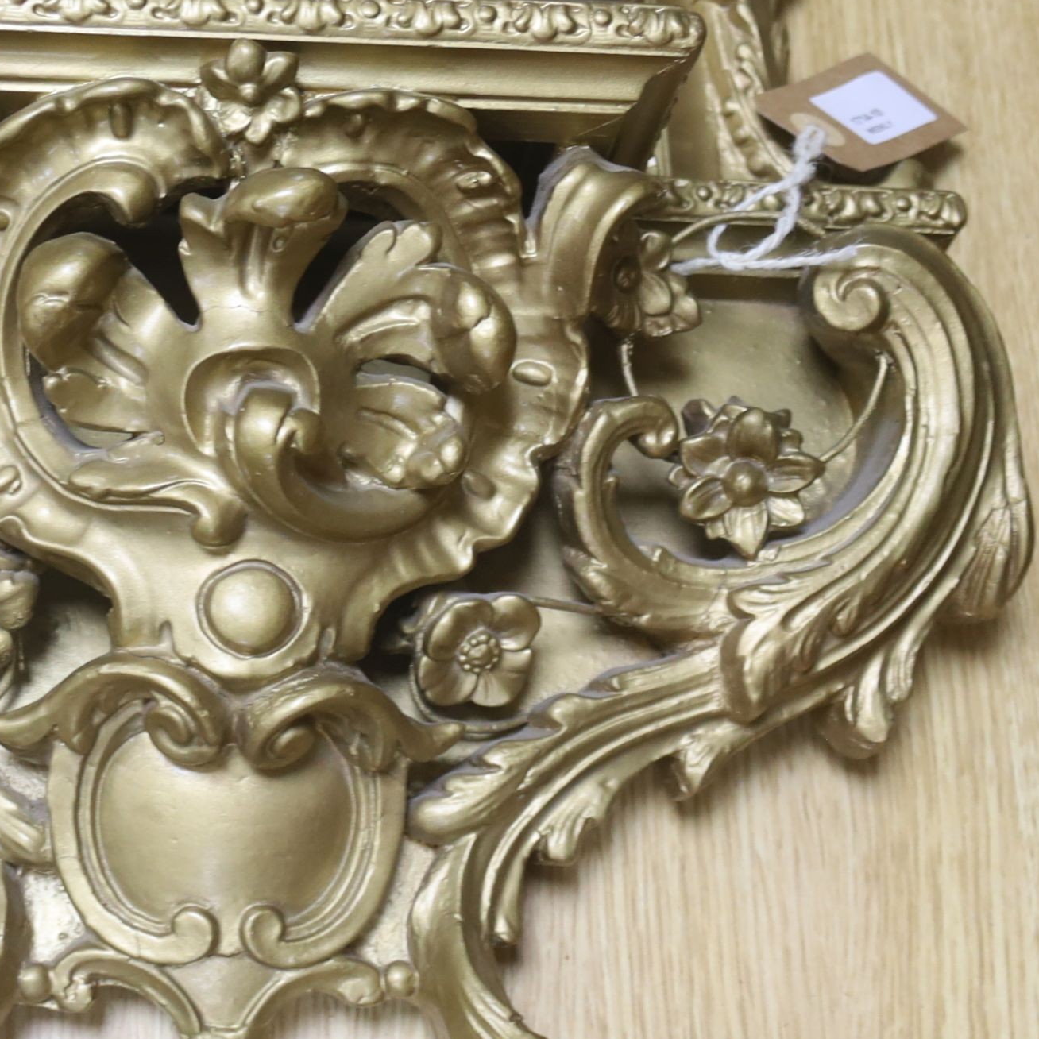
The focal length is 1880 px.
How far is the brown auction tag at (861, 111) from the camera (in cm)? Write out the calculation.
Edge pixels: (758, 99), (964, 129)
True size: about 8.1 cm
Size in pixels = sqrt((964 - 758)^2 + (129 - 99)^2) = 208 px
Depth = focal length * true size / size in pixels = 1880 * 8.1 / 208 = 73.2 cm
